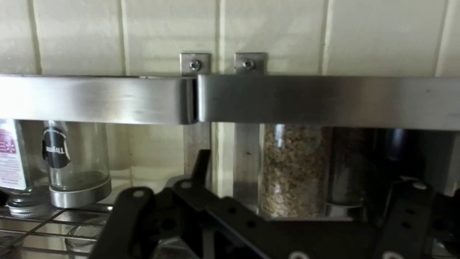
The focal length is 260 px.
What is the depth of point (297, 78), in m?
0.13
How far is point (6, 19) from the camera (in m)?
0.24
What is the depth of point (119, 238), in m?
0.08
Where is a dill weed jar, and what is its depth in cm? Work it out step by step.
Location: (293, 180)
Edge pixels: (261, 169), (327, 174)
Size in the image = sqrt((327 - 261)**2 + (174 - 169)**2) = 66 px
True size ~ 3.8 cm
Depth = focal length * true size / size in the image = 260 * 3.8 / 66 = 15.0 cm
